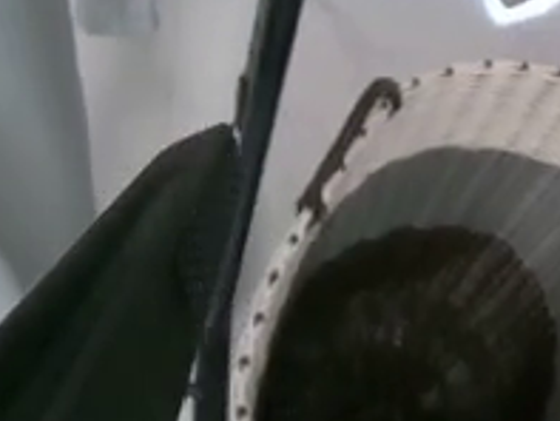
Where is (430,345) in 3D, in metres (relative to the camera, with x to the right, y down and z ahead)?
(0.191, 0.171, 1.170)

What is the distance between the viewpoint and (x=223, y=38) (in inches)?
54.04

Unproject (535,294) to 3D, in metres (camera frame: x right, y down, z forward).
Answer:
(0.307, 0.102, 1.086)

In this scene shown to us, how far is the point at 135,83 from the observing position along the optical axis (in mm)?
1315

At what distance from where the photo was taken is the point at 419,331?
1178mm

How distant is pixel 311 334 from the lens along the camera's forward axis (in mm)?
1149

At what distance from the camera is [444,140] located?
934 millimetres

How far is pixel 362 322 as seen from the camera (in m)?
1.18

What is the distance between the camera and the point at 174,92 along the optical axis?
1.32 m

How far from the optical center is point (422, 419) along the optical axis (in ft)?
3.68

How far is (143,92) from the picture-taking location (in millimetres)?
1311
